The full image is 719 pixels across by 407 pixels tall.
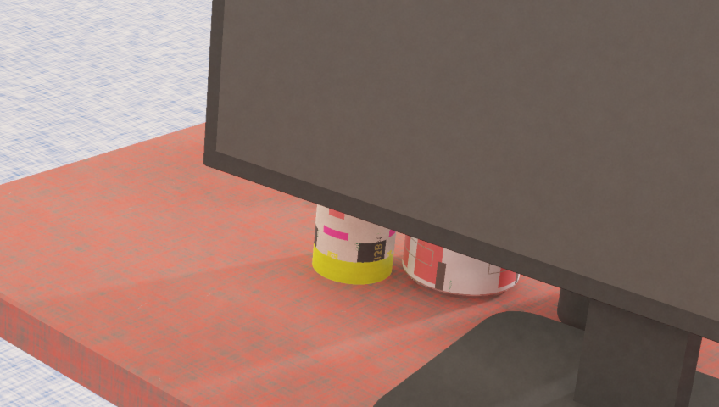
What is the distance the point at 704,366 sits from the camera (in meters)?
0.935

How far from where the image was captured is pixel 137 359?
0.883m

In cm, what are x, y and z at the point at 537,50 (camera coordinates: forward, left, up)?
(80.2, -8.9, 7.6)

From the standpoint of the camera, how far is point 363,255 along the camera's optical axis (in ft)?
3.225

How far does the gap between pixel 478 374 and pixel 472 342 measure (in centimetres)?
3.5

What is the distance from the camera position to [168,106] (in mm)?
3479

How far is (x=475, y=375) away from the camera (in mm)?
881

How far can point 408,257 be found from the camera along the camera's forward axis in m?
0.997

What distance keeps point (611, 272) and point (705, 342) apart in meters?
0.172

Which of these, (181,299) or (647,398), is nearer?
(647,398)

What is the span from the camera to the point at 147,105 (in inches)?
136.71

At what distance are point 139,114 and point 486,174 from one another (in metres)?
2.643

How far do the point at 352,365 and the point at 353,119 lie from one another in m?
0.138

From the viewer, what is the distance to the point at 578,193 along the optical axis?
814 millimetres

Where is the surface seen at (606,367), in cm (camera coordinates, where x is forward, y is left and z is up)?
(84.8, -13.0, -8.6)

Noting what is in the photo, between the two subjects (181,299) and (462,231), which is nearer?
(462,231)

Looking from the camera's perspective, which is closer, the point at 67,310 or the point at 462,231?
the point at 462,231

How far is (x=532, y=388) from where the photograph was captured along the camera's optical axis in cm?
87.3

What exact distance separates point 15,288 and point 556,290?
330 millimetres

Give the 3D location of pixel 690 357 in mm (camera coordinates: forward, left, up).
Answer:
(832, -171, -79)

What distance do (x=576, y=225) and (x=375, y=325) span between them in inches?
6.75
